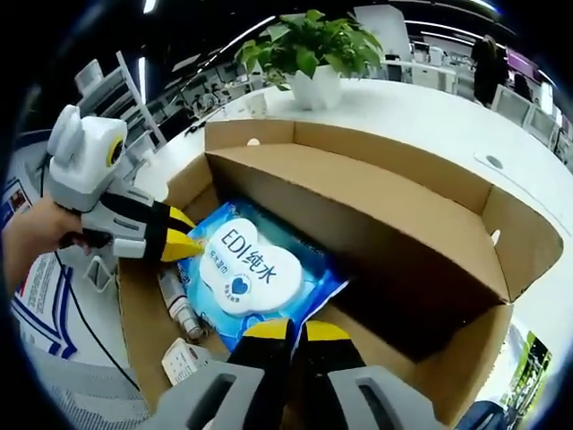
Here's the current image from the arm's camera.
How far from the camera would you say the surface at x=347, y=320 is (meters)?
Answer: I'd estimate 0.130 m.
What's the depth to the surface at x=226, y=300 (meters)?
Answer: 0.132 m or so.
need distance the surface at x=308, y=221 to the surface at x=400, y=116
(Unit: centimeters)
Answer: About 40.2 cm.
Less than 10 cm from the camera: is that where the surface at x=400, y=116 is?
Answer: nope
